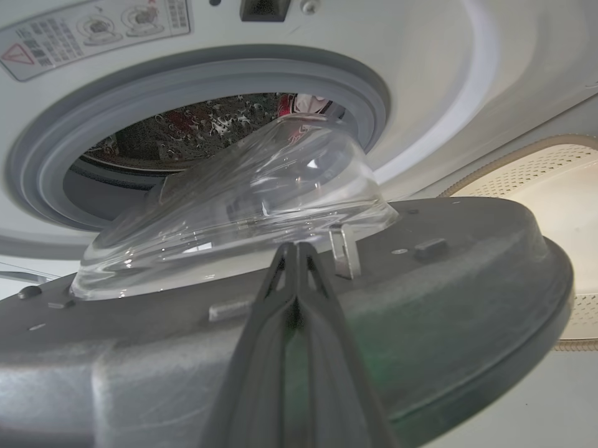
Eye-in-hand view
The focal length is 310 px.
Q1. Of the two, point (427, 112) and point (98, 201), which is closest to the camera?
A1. Point (427, 112) is in front.

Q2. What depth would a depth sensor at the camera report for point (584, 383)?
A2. Roughly 39.9cm.

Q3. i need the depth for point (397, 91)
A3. That's 21.5cm.

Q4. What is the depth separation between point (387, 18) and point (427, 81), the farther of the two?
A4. My estimate is 5.6cm.

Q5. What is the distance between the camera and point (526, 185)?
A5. Maybe 35.4cm.

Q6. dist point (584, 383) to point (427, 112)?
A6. Roughly 44.6cm in a straight line.

